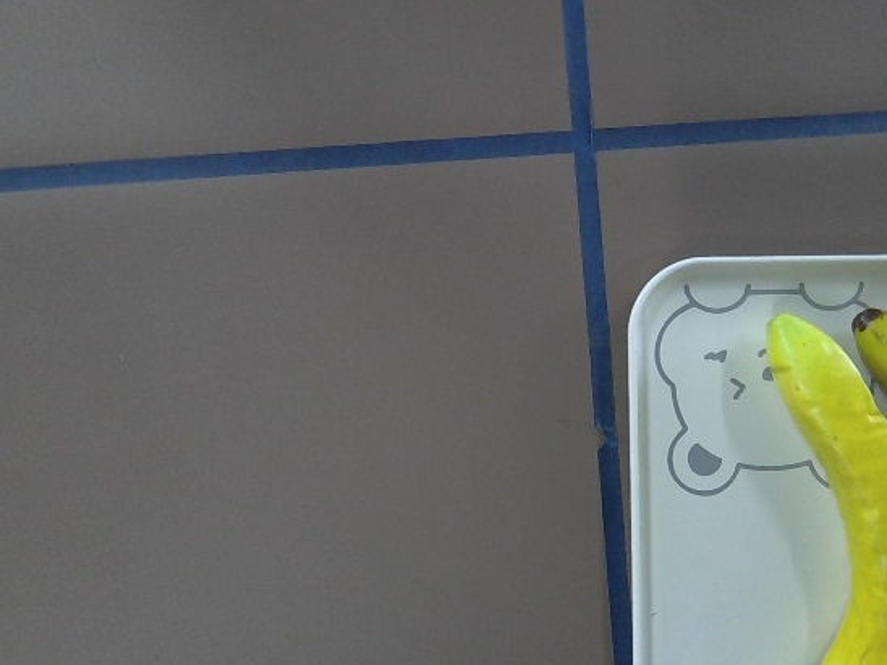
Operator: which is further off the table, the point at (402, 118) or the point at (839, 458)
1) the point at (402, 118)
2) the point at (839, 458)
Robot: 2) the point at (839, 458)
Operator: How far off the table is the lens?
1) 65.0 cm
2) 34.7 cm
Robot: 2) 34.7 cm
